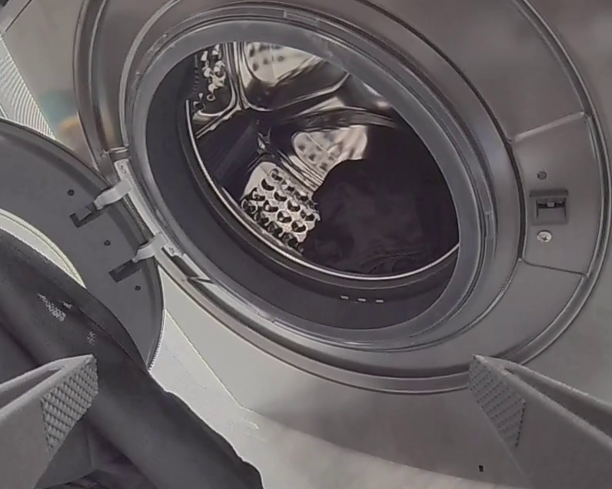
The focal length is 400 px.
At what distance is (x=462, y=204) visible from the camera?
23.6 centimetres

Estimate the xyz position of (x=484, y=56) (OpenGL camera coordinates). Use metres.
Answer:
(0.089, 0.087, -0.171)

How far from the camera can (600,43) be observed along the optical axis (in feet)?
0.452

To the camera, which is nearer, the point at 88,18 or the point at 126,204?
the point at 88,18

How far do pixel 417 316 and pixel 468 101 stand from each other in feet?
0.661

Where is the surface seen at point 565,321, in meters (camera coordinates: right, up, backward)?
(0.178, -0.059, -0.255)

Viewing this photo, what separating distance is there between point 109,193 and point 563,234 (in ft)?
1.299

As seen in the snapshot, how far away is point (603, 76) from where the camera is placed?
0.147 meters

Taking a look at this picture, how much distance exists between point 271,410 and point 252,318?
271 millimetres

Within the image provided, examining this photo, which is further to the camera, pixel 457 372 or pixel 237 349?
pixel 237 349

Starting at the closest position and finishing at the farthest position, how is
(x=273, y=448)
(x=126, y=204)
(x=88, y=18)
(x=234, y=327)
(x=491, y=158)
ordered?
1. (x=491, y=158)
2. (x=88, y=18)
3. (x=126, y=204)
4. (x=234, y=327)
5. (x=273, y=448)

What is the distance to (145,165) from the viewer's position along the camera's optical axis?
1.177 feet

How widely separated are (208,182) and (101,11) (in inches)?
8.83

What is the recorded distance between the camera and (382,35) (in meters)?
0.188

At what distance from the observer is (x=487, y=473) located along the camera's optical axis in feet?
1.565

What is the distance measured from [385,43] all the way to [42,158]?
0.334 meters

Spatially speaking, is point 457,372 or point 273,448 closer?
point 457,372

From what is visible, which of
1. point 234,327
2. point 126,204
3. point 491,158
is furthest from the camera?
point 234,327

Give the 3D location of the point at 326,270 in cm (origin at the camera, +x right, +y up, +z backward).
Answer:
(2.3, -3.0, -46.1)

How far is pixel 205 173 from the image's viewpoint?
435mm

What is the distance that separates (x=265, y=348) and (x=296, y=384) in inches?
2.91

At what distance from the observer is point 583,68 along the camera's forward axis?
14.9 cm

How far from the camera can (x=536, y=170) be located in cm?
20.1
